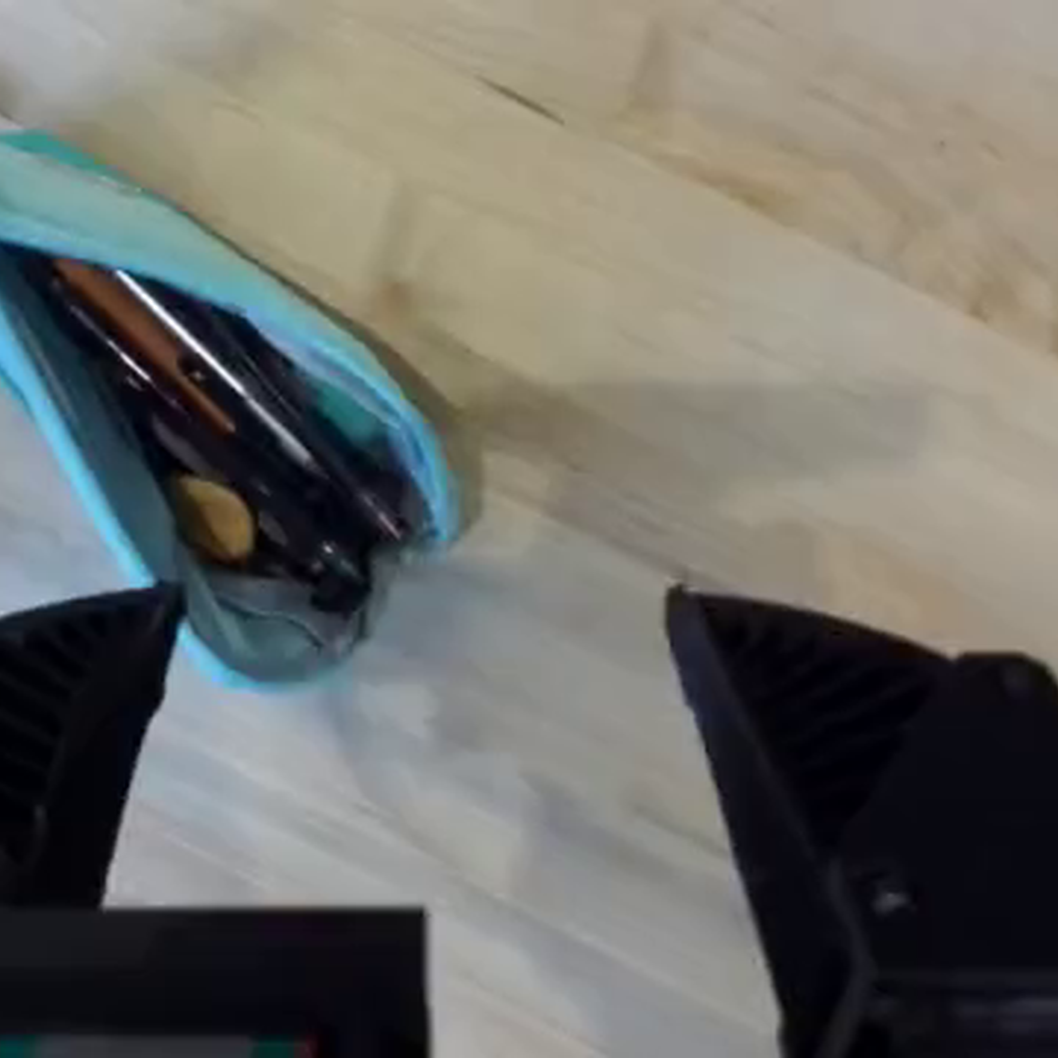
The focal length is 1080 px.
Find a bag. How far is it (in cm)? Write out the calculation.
Position in the image: (33, 224)
Edges: (62, 460), (262, 265)
Size in the image = √((262 − 62)² + (460 − 265)²) = 279 px
Real size ≈ 8.7 cm
Distance = focal length × real size / size in the image = 1080 × 8.7 / 279 = 33.7 cm
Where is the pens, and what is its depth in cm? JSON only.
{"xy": [218, 380], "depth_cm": 38.1}
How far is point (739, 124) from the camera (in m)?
0.400
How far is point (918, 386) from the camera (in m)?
0.404
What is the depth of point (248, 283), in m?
0.330
